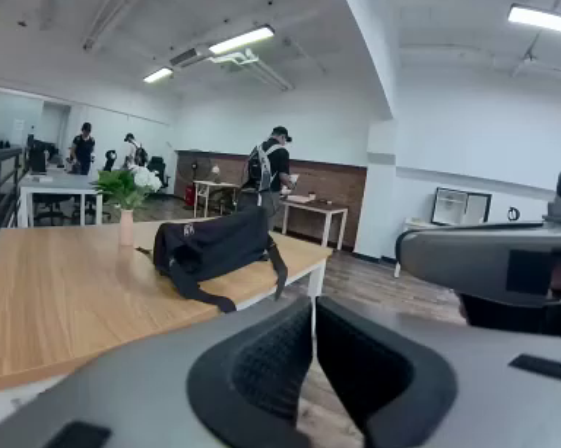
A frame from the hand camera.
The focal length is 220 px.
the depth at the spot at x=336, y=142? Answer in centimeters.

I'd say 327.5 cm.

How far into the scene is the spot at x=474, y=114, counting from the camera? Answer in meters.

I'd estimate 2.061 m.

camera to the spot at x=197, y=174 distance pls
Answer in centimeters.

Somewhere near 509.4 cm.

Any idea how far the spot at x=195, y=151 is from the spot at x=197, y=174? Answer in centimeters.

Roughly 57.9 cm in a straight line.

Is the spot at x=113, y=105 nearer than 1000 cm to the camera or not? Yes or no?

yes

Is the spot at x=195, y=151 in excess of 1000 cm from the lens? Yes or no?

no

